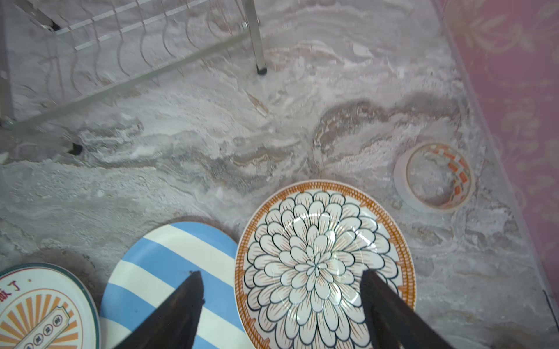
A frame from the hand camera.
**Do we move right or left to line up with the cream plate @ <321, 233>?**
right

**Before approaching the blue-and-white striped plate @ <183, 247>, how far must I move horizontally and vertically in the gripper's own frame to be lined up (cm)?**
left by 13.0 cm, down by 12.0 cm

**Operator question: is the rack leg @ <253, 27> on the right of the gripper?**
no

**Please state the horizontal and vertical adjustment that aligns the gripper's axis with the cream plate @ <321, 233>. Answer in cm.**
right by 5.7 cm, down by 10.4 cm

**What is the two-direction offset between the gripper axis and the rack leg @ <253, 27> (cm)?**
left by 3.1 cm, up by 12.6 cm

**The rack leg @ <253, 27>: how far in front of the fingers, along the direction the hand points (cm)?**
22.9 cm

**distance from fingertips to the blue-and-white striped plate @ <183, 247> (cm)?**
22.1 cm

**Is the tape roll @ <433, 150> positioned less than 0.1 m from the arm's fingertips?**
no

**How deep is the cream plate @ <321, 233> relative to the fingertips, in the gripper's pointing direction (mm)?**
140 mm

